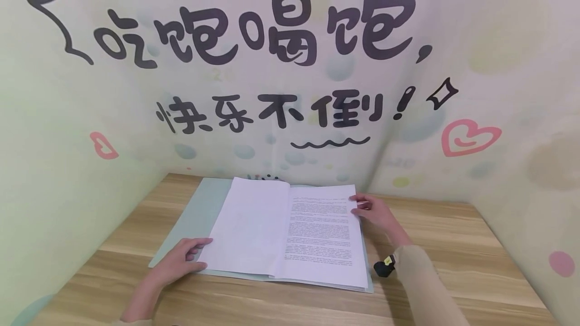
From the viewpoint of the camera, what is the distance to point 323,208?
61.7 centimetres

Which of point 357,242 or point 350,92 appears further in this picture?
point 357,242

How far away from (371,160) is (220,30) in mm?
488

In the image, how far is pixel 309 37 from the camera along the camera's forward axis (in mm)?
401

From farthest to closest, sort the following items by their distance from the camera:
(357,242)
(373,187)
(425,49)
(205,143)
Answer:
(373,187) > (205,143) > (357,242) > (425,49)

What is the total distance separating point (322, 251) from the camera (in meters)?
0.512

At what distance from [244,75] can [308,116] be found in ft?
0.577

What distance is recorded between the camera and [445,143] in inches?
21.85

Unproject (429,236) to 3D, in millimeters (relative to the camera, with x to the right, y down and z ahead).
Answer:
(361, 212, 565)

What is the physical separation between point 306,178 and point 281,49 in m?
0.398

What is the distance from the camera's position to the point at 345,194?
2.096 ft

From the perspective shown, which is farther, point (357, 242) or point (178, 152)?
point (178, 152)

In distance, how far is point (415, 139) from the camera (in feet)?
1.853

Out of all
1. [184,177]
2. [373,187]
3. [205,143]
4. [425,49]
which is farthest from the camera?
[184,177]

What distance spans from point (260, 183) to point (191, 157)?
0.229m

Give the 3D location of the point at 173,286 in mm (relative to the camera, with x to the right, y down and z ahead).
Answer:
(-245, 286, 452)

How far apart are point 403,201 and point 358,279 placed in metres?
0.338

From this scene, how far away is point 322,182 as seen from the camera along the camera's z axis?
680mm

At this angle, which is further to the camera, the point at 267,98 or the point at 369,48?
the point at 267,98

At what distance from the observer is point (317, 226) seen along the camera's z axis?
1.857 ft

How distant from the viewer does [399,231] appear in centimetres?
48.9

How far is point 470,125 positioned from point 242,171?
2.047 feet

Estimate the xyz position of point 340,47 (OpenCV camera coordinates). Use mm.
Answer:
(93, -238, 404)
